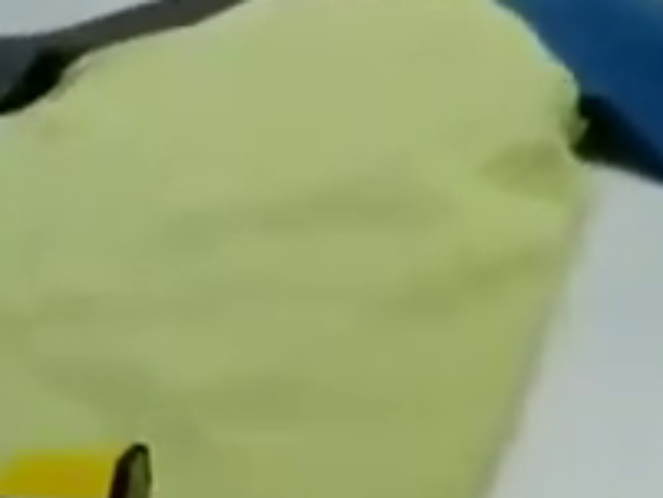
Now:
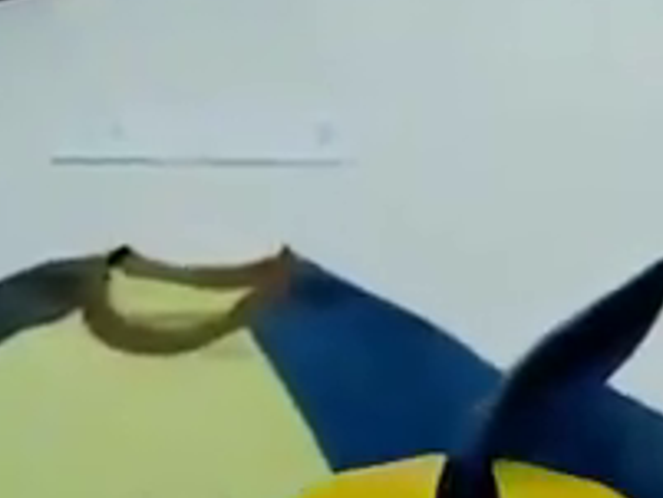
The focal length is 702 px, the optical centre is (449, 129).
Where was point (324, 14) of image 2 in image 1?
out of view
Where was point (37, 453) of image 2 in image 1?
[295, 36]
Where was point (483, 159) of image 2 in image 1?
out of view
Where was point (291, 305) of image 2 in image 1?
out of view
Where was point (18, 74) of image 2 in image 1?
out of view
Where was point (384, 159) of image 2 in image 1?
out of view
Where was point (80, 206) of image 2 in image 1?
out of view
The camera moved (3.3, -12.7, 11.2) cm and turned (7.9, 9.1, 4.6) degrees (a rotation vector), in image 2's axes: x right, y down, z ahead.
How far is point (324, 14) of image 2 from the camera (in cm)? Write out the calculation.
Match in image 1: out of view, so can't triangulate
Estimated depth ~ 70.7 cm
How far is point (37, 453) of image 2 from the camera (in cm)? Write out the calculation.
Match in image 1: (295, 36)
Lens distortion: too large to triangulate
Estimated depth ~ 23.3 cm
